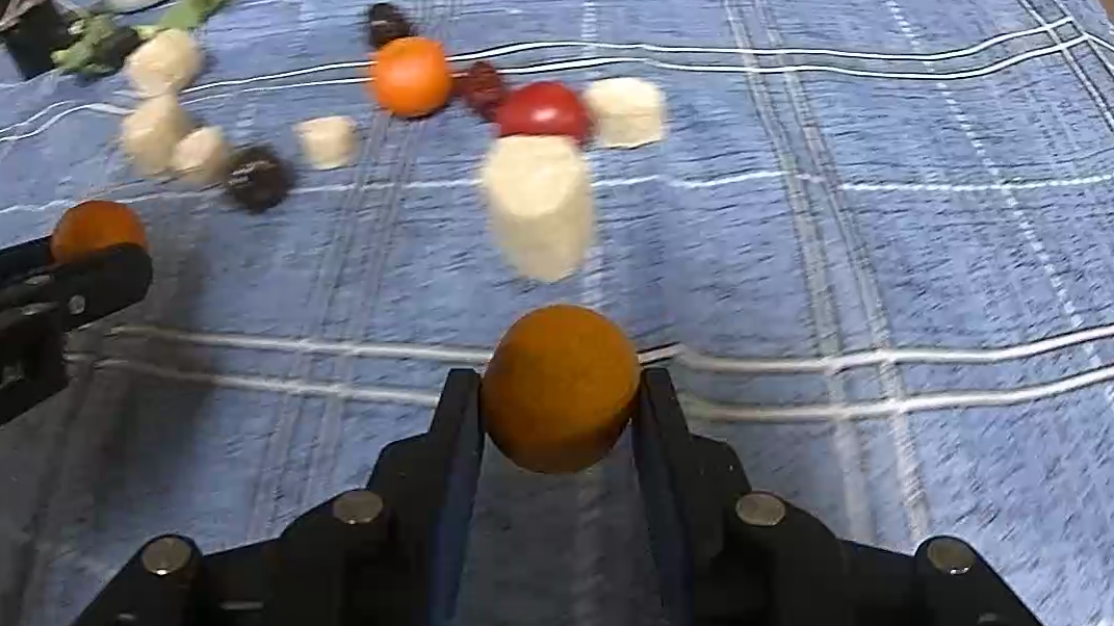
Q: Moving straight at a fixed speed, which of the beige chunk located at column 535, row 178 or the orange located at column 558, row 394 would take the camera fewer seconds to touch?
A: The orange
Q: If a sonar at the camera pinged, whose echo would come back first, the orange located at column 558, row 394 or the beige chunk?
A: The orange
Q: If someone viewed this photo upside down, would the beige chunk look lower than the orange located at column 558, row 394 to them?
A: Yes
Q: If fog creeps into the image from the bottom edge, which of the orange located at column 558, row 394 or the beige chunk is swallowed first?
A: The orange
